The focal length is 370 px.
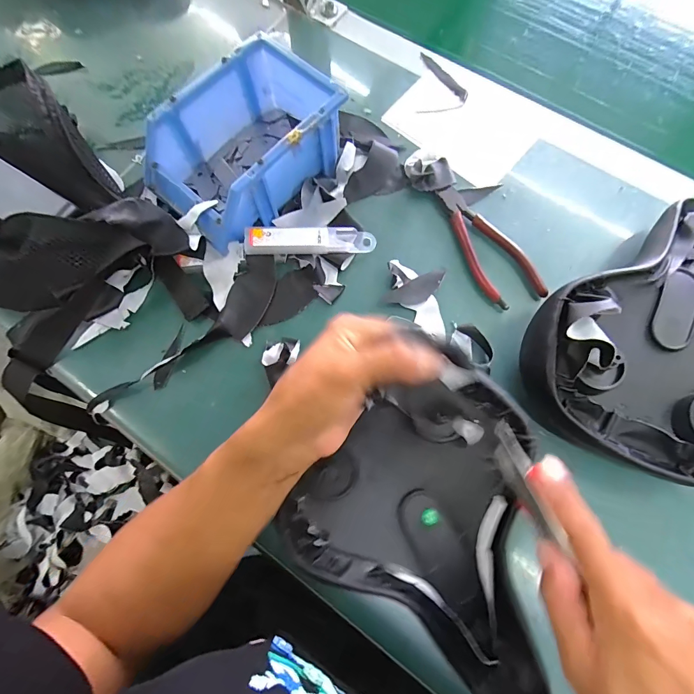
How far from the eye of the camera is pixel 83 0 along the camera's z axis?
51.5 centimetres

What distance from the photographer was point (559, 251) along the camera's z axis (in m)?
0.369

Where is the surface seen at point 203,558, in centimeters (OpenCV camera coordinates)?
(-9.3, 13.7, 23.8)

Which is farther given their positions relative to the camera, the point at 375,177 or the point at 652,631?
the point at 375,177

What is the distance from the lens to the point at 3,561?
664 mm

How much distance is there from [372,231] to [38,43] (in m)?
0.502

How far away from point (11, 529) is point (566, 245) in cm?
98.6

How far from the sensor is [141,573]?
0.739 ft

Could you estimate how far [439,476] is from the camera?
0.264 meters

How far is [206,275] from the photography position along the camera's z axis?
1.180 ft

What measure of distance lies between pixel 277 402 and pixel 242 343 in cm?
15.3

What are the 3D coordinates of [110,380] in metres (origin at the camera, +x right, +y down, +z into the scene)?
(-0.233, 0.033, 0.362)

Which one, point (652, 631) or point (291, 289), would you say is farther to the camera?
point (291, 289)

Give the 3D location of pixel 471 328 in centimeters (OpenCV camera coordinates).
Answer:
(11.3, -1.7, 33.4)

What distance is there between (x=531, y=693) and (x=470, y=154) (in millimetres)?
468

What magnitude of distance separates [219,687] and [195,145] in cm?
42.8

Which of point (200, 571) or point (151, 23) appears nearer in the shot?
point (200, 571)

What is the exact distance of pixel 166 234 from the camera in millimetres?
336

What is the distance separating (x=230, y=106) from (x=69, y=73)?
24.7 centimetres

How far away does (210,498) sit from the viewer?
0.743ft

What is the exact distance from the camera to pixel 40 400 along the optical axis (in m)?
0.351

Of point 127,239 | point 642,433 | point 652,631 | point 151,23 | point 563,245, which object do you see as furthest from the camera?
point 151,23

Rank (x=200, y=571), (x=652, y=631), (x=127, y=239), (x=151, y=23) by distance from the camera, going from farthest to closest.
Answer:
(x=151, y=23) > (x=127, y=239) > (x=200, y=571) > (x=652, y=631)
